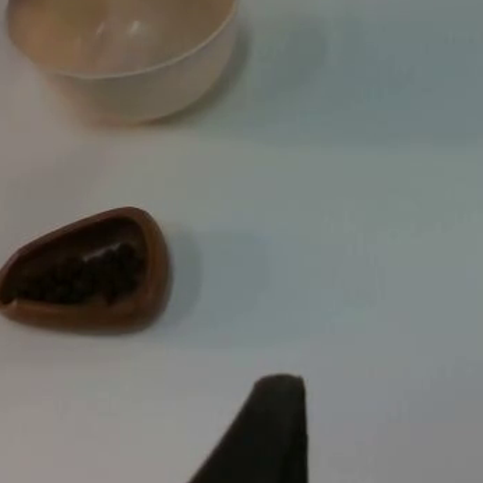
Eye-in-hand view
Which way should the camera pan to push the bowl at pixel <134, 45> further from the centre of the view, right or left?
Right
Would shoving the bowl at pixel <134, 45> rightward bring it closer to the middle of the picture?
Yes
